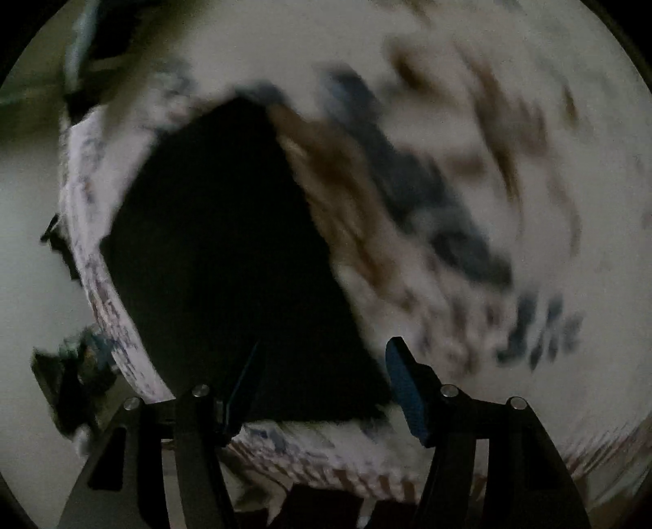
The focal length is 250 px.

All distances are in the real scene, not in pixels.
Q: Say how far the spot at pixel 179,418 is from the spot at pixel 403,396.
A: 8.6 cm
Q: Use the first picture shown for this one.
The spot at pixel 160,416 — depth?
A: 6.4 cm
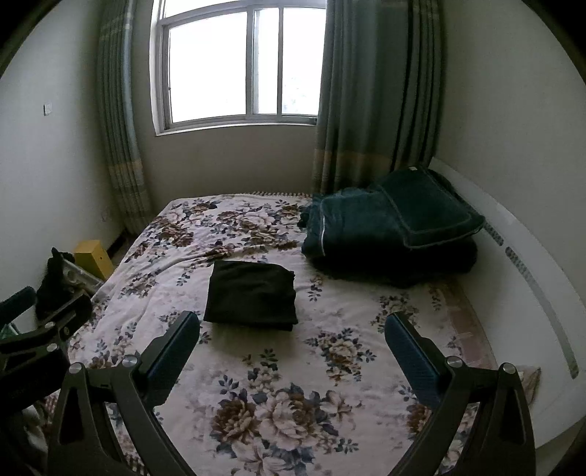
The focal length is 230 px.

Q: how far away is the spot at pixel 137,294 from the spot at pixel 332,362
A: 96.3 cm
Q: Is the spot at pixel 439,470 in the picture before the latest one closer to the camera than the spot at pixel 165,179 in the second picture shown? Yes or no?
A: yes
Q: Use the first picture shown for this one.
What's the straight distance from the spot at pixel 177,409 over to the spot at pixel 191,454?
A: 2.2 cm
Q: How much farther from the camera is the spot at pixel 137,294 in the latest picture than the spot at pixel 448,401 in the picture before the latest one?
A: 87.6 cm
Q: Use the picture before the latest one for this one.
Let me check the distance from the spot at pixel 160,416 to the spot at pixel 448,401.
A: 9.9 cm
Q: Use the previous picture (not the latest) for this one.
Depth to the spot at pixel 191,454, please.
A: 4.7 cm
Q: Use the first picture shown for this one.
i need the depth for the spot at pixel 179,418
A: 6.1 cm
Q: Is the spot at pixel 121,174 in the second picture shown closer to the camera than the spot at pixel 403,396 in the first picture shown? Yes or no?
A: no
